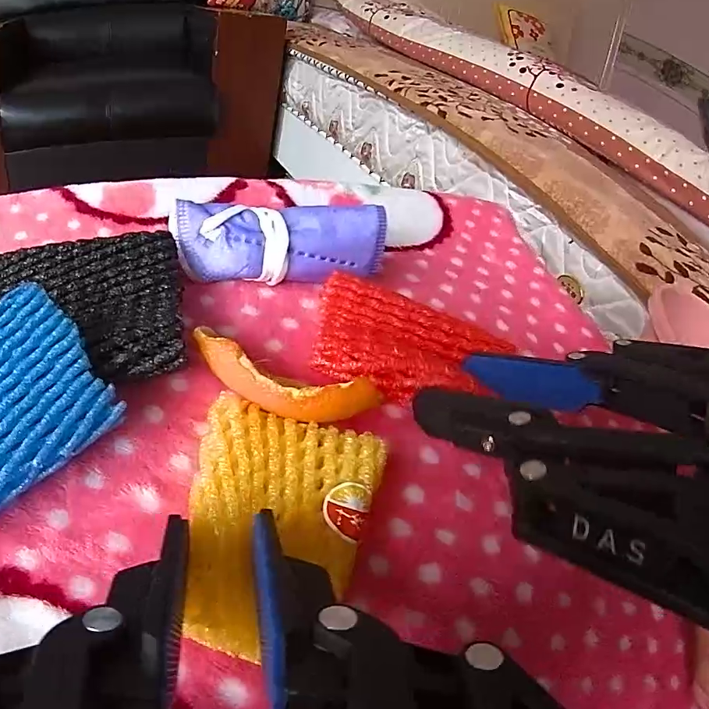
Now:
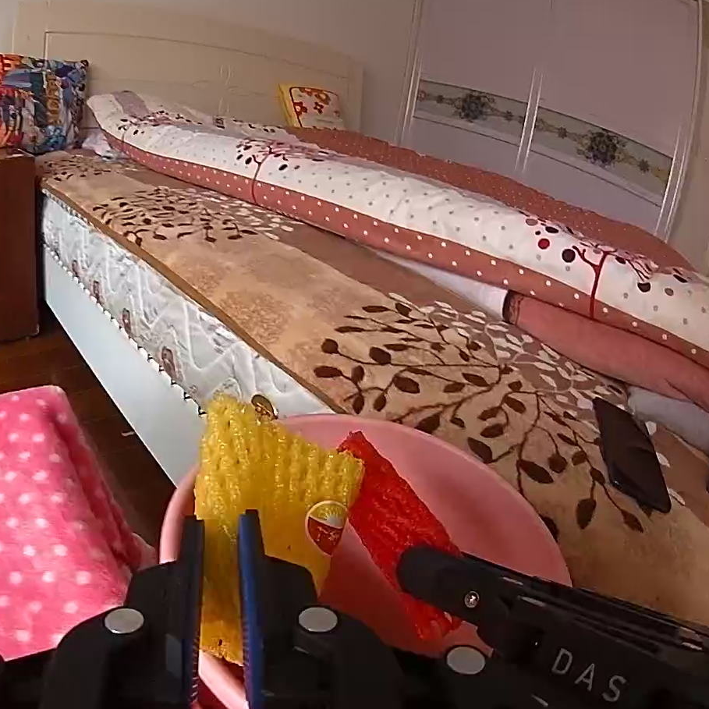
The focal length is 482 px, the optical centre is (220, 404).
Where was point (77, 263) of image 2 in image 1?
[339, 124]
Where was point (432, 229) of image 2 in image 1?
[697, 182]
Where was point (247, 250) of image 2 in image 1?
[549, 149]
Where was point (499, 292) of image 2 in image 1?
out of view
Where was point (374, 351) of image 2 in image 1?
[676, 264]
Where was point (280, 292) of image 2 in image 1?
[595, 193]
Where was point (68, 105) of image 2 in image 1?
out of view
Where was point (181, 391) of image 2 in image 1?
hidden
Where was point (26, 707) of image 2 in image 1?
on the gripper
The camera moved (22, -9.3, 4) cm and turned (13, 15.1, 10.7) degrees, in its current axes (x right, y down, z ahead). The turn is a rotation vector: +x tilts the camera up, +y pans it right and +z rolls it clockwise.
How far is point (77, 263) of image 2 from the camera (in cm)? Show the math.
Same point in image 1: (339, 124)
Lens distortion: too large to triangulate
Depth by eye ≈ 100.3 cm
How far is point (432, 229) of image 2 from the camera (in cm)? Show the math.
Same point in image 1: (697, 182)
Lens distortion: too large to triangulate
Depth by eye ≈ 55.5 cm
